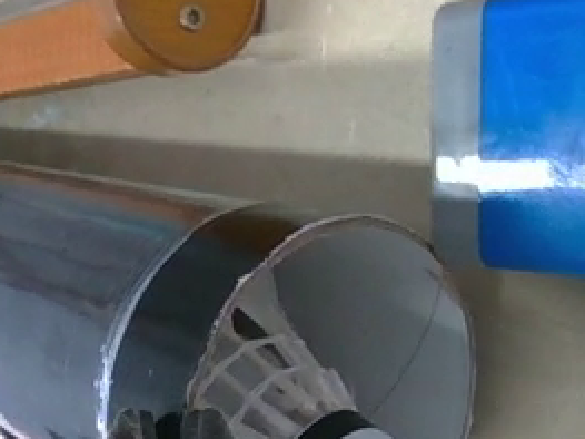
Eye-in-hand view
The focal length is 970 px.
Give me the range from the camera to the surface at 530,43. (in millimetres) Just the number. 151
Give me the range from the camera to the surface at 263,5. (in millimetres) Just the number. 228
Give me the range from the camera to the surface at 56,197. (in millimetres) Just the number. 206
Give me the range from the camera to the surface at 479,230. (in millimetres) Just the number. 158
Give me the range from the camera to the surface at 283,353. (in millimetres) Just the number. 150
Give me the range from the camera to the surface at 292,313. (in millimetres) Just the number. 156
